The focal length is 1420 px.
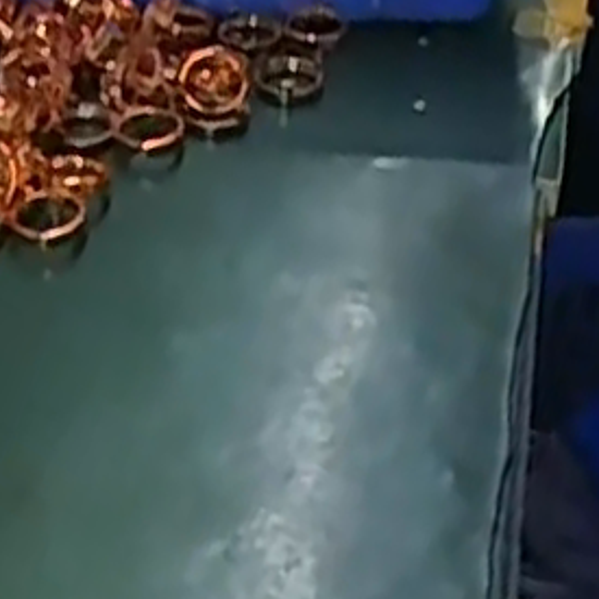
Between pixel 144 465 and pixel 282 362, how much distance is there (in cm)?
5.9

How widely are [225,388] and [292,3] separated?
0.757ft

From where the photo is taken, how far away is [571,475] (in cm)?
102.6

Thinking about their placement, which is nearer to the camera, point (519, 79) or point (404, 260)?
point (404, 260)

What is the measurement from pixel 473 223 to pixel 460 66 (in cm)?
10.1

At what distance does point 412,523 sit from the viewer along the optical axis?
1.339 feet

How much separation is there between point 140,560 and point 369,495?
0.070 m

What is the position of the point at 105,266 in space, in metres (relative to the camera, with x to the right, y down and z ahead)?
(-0.068, -0.011, 0.492)

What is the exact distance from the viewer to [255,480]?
0.418 m

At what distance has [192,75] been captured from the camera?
55.2 cm

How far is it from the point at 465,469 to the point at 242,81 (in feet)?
0.659

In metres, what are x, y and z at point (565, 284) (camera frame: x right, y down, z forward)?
(0.207, -0.012, 1.130)

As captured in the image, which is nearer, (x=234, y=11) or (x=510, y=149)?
(x=510, y=149)

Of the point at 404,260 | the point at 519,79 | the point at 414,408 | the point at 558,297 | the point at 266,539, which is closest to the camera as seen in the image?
the point at 266,539

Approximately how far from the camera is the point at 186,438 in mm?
431

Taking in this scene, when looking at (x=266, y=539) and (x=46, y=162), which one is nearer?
(x=266, y=539)

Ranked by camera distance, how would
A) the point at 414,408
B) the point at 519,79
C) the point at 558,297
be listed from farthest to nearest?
1. the point at 558,297
2. the point at 519,79
3. the point at 414,408

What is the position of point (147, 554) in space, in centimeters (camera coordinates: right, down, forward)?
(-4.3, 7.2, 39.6)

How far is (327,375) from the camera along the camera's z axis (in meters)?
0.451

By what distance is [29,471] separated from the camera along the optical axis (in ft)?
1.383

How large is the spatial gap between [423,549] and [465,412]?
0.179ft

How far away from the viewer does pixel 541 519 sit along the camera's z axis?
1040 mm

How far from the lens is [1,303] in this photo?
18.72 inches
